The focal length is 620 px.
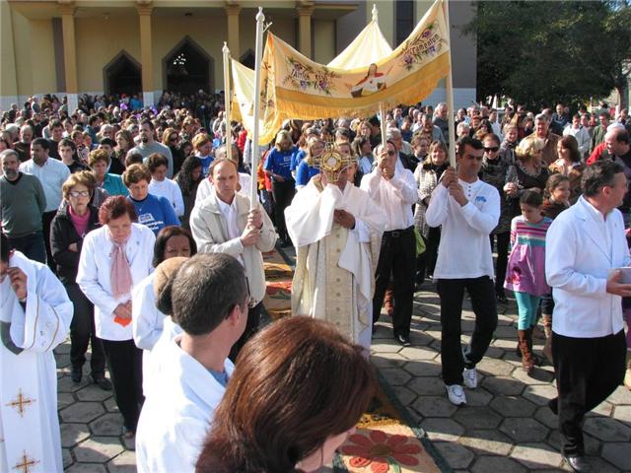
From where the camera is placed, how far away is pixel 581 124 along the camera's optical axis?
49.1 ft

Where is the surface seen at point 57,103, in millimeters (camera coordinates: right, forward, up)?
(-10101, 24281, 5195)

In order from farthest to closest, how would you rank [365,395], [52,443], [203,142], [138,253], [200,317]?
[203,142]
[138,253]
[52,443]
[200,317]
[365,395]

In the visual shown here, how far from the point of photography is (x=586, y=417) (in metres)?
4.53

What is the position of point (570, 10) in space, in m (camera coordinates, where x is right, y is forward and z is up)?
(10.60, 25.77, 9.41)

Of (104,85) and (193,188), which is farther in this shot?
(104,85)

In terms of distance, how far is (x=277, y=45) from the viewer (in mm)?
4492

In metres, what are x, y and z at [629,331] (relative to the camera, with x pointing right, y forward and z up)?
(2.53, 4.99, -0.77)

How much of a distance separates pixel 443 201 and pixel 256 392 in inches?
140

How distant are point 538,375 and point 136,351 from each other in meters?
3.28

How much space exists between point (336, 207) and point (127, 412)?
210 centimetres

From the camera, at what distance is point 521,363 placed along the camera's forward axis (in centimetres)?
549

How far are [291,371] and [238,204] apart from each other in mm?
3505

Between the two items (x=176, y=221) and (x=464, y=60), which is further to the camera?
(x=464, y=60)

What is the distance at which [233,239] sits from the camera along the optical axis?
461cm

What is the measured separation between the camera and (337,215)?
4.75 m

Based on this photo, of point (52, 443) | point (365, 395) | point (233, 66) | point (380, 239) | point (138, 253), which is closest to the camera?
point (365, 395)

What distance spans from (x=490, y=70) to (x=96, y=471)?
116 ft

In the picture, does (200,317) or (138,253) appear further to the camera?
(138,253)

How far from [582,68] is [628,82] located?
2.01 meters

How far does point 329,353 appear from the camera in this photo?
1.39 meters

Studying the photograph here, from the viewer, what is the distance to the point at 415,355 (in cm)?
568

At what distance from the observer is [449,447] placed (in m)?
4.15
